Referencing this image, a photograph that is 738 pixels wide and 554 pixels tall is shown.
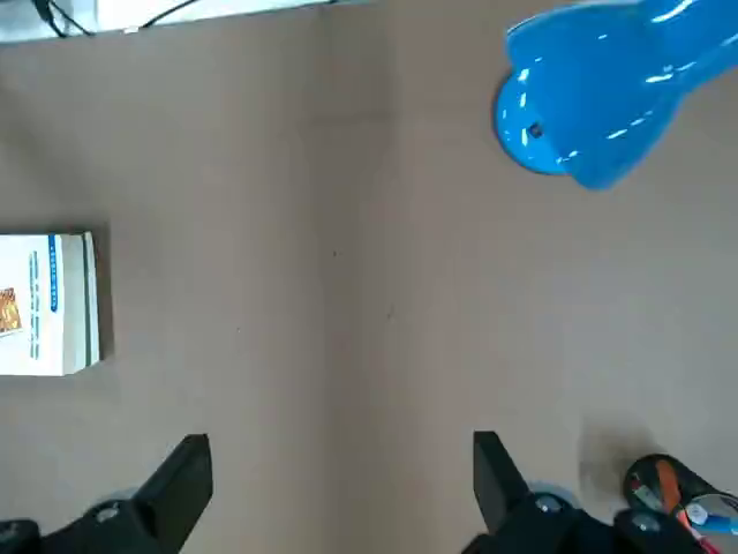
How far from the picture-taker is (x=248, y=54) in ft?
1.78

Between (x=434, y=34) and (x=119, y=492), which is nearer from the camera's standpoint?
(x=434, y=34)

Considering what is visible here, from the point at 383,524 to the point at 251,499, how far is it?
0.17 meters

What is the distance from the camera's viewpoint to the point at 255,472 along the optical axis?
565 mm

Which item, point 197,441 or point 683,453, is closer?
point 197,441

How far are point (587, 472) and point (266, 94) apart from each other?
60.1 centimetres

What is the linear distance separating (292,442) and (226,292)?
20.5 centimetres

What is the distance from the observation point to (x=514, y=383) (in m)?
0.54

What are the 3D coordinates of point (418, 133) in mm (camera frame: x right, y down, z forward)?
(57, -174, 532)

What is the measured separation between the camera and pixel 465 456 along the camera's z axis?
0.54 meters

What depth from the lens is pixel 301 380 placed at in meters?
0.56

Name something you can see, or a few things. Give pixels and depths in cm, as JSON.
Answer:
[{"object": "blue desk lamp", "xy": [600, 99], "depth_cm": 23.4}]

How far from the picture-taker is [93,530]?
90 millimetres

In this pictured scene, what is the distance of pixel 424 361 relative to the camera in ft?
1.78

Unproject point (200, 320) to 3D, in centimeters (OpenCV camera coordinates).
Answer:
(-21.5, 5.2, 56.2)

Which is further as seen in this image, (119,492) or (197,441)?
(119,492)

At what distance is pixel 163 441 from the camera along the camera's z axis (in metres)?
0.57

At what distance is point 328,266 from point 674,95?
38.8 cm
